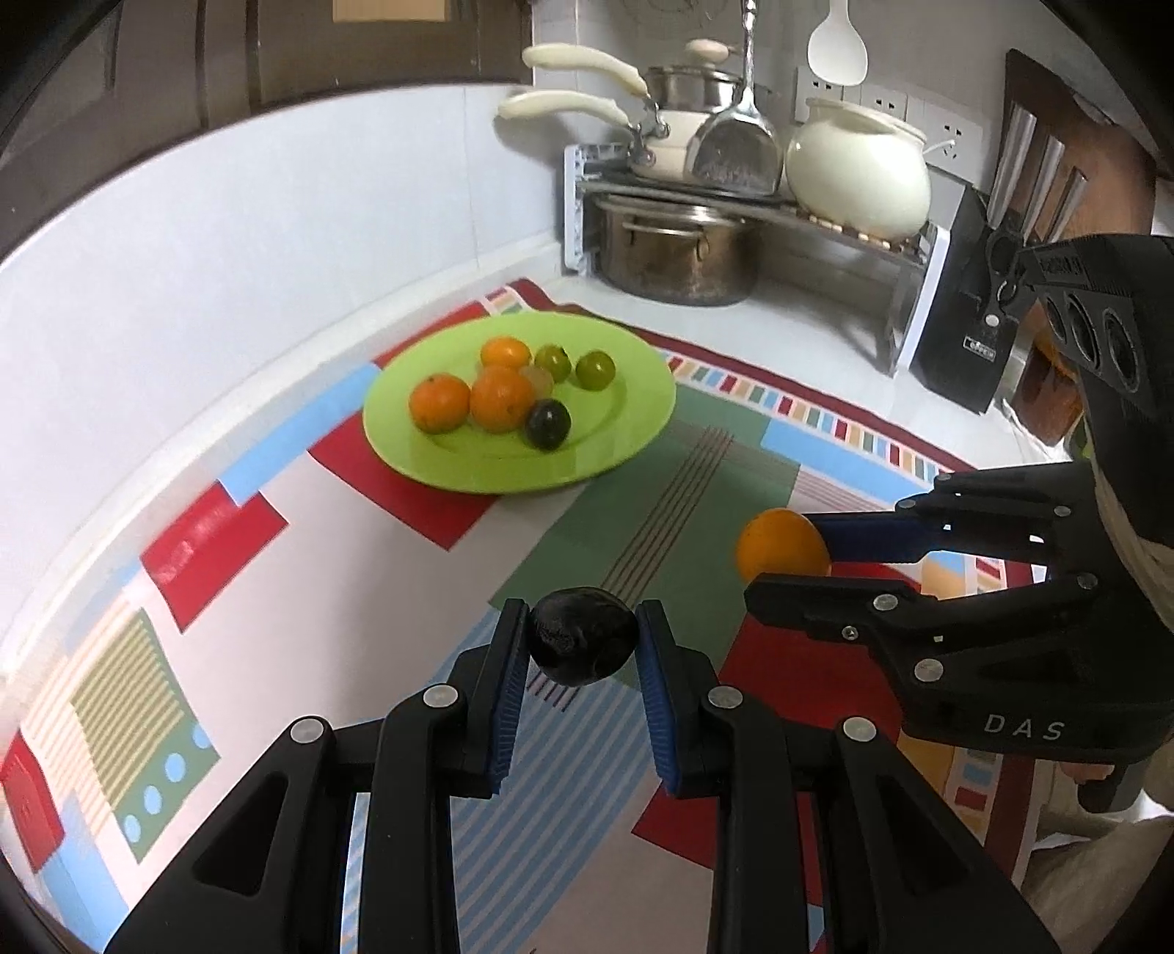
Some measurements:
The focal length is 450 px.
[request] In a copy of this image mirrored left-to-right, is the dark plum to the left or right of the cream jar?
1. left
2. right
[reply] 2
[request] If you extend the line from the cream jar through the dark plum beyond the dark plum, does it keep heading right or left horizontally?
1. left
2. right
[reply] 1
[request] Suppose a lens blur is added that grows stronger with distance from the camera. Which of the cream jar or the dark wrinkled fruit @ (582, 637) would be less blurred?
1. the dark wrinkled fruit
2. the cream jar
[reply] 1
